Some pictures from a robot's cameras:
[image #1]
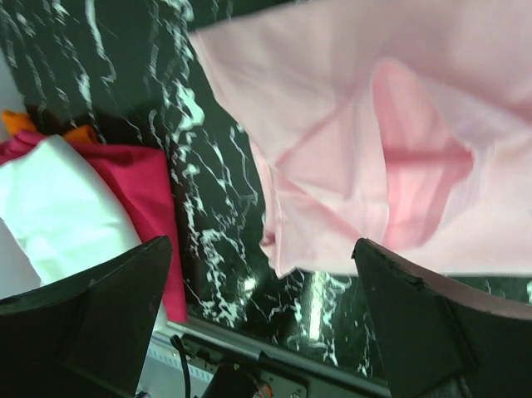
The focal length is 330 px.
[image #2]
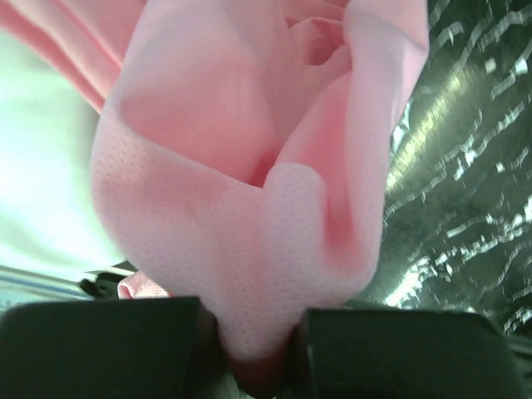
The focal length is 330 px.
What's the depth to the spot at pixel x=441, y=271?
345 mm
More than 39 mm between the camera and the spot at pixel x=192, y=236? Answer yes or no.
yes
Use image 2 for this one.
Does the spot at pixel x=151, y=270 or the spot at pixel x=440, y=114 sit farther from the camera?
the spot at pixel x=440, y=114
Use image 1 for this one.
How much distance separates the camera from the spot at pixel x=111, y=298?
91 mm
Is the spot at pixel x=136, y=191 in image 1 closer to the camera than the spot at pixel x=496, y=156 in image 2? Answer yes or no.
no
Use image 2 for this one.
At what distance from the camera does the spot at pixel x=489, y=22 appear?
203 mm
